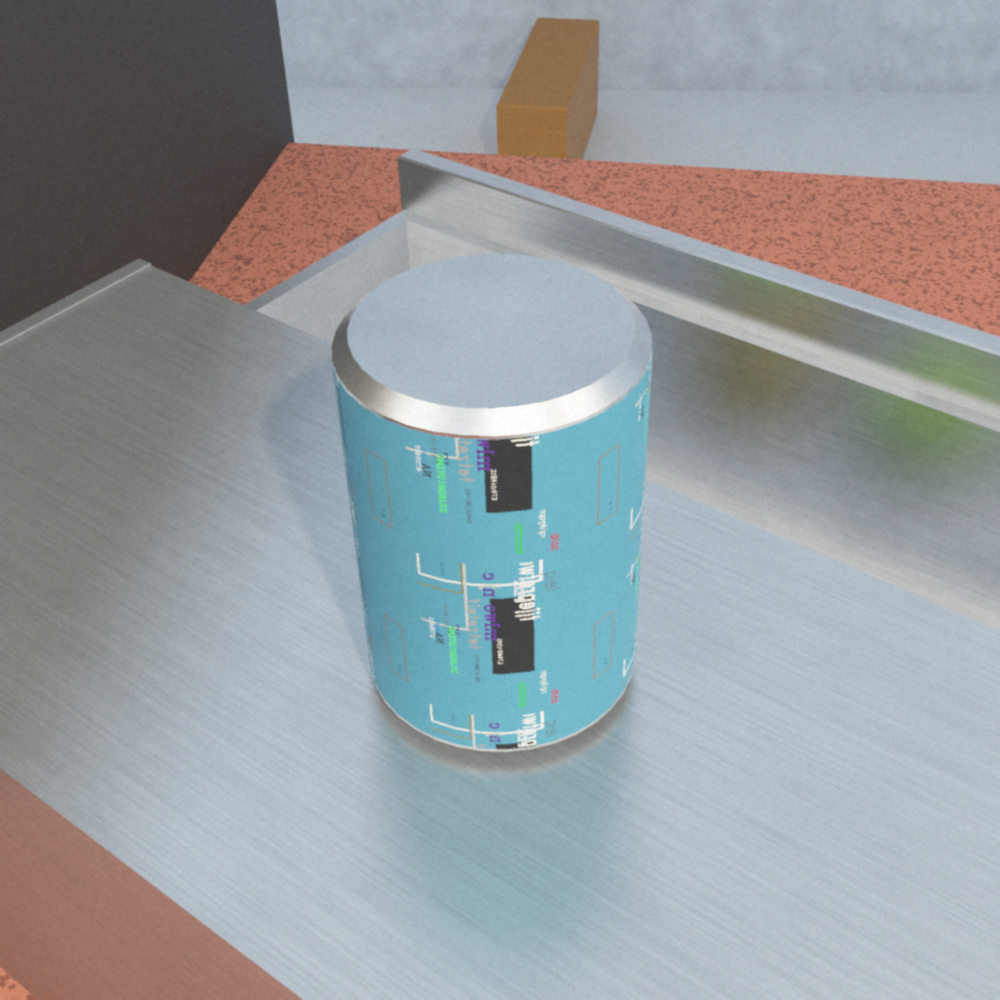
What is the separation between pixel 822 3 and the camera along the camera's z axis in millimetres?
2923

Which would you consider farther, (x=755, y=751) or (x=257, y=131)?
(x=257, y=131)

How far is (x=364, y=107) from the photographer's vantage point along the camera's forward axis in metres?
3.044

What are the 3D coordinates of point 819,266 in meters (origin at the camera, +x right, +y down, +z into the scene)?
(0.207, -0.151, 0.865)

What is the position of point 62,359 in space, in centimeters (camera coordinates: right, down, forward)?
(-16.4, -5.3, 50.1)

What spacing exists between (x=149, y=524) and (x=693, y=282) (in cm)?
26.8

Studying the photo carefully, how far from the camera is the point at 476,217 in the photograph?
638 mm

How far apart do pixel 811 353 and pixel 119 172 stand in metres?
0.419

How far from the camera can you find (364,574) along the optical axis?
0.334m

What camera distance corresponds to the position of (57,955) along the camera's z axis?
42.3 cm

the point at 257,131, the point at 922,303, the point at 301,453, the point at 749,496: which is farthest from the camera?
the point at 257,131

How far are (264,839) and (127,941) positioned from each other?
0.211 feet

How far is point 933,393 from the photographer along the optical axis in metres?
0.532

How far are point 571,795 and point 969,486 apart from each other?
27.2 centimetres

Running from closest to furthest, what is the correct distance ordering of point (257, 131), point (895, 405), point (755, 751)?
point (755, 751) < point (895, 405) < point (257, 131)

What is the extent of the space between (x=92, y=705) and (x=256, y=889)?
8.0 cm

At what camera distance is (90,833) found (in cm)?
33.4

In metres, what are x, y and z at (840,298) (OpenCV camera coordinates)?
(0.137, -0.081, 0.538)

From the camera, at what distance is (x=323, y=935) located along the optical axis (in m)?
0.310

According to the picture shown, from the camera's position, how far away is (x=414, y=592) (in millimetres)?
317

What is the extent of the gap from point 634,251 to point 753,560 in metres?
0.224

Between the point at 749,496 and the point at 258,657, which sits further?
the point at 749,496
